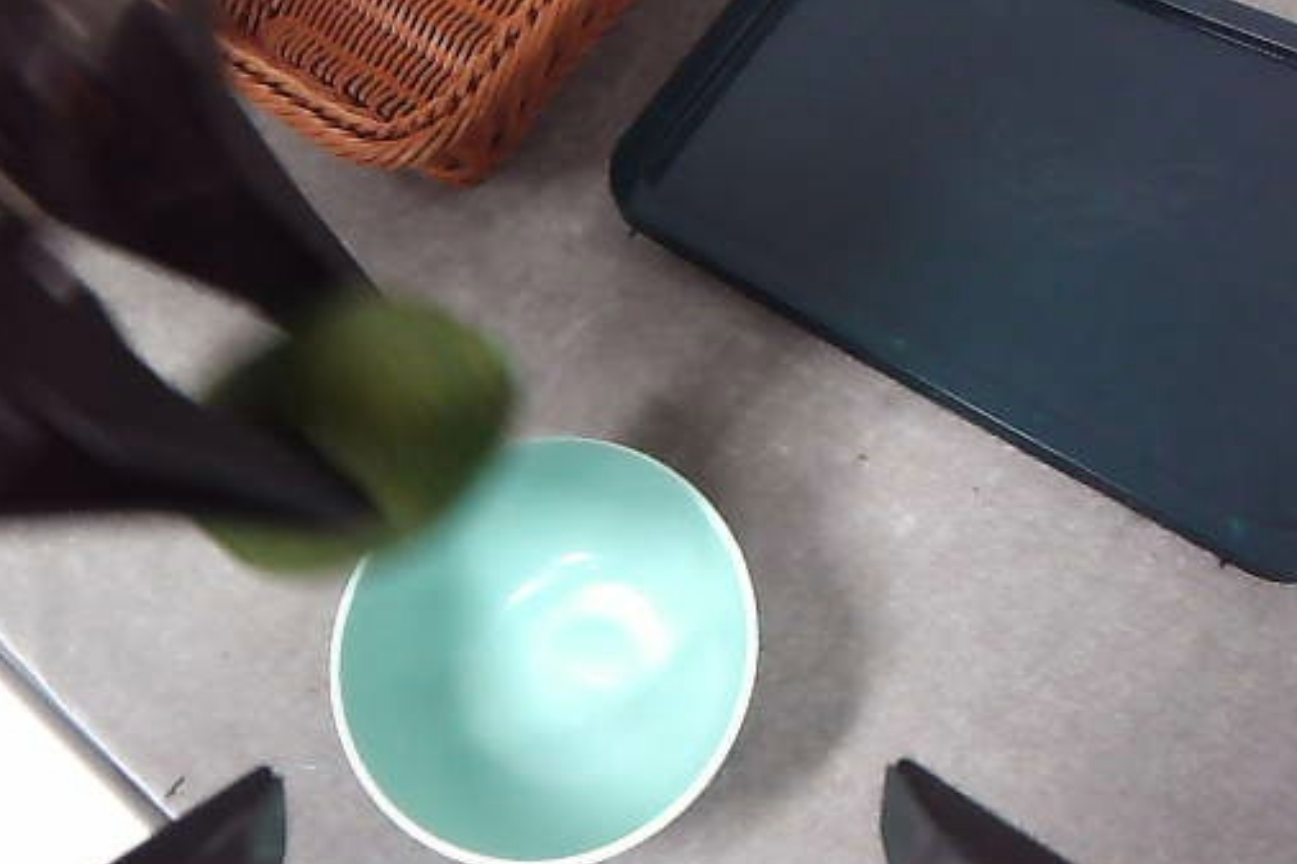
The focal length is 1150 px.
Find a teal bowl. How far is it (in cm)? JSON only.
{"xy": [547, 657], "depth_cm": 36.6}
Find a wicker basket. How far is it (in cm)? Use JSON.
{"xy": [388, 34], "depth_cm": 45.9}
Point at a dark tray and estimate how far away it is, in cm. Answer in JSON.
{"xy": [1054, 180], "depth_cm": 37.5}
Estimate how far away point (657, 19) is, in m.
0.443
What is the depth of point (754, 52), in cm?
42.3
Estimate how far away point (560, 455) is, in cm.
33.3
